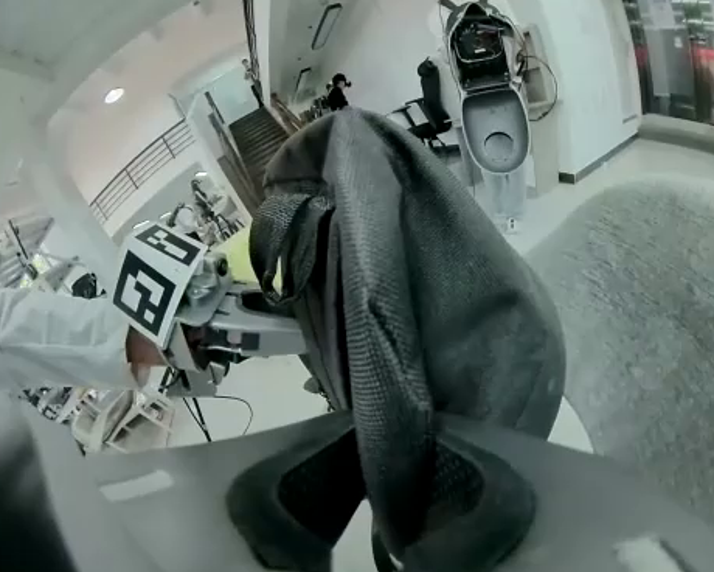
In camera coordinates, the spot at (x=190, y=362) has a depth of 0.6 feet.
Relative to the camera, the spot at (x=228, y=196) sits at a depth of 10.5 feet.
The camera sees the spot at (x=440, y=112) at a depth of 6.8 feet.
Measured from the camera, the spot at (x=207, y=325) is 0.6 feet away.
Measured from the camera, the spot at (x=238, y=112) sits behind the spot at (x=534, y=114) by 15.3 feet.
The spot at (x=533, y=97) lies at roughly 3.9 feet from the camera.
